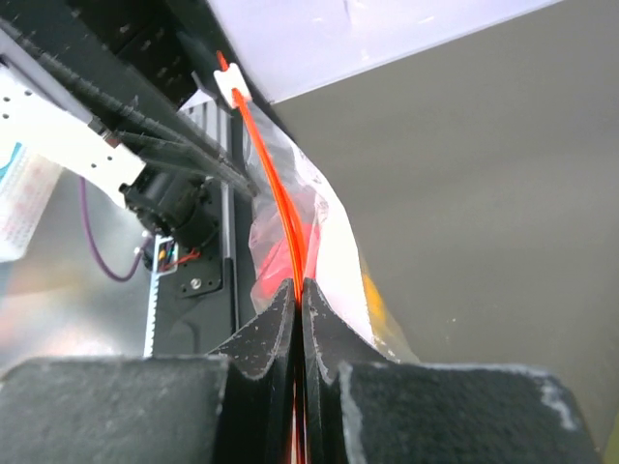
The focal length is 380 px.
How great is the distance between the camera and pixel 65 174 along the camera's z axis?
0.768m

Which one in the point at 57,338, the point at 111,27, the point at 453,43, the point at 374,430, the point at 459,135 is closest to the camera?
the point at 374,430

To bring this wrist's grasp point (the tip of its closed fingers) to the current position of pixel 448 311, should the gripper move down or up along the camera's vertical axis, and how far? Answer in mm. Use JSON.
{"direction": "down", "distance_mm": 65}

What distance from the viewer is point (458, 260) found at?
44.1 centimetres

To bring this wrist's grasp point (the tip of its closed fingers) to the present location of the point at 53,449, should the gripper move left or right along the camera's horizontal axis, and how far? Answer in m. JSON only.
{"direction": "left", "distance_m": 0.016}

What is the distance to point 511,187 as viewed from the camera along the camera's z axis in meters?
0.465

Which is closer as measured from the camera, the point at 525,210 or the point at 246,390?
the point at 246,390

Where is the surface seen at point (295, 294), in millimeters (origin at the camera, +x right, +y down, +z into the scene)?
(-5, 20, 126)

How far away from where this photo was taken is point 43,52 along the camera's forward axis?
141 millimetres

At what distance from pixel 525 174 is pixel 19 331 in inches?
30.62

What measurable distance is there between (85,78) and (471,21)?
712 millimetres

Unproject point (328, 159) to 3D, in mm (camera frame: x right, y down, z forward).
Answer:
(29, -116, 578)

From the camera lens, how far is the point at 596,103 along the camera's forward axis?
1.583 ft

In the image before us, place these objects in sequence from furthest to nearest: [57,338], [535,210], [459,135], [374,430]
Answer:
[57,338], [459,135], [535,210], [374,430]

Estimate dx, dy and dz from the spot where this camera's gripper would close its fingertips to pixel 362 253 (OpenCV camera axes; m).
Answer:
(0.071, 0.004, 0.335)

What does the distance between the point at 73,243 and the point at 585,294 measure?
2.462 feet

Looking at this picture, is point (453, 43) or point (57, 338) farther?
point (453, 43)

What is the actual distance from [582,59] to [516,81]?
0.088 metres

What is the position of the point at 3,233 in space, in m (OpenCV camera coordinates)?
(-0.527, -0.003, 0.645)

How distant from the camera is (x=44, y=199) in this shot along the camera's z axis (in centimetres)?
72.5

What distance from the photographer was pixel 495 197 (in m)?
0.464

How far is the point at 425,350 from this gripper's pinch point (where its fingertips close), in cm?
30.5

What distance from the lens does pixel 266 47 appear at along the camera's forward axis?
66.5 centimetres

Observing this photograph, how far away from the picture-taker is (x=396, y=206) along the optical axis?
0.502m

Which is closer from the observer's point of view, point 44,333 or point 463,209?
point 463,209

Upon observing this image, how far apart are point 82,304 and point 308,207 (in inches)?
22.15

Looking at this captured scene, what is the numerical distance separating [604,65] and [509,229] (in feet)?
0.937
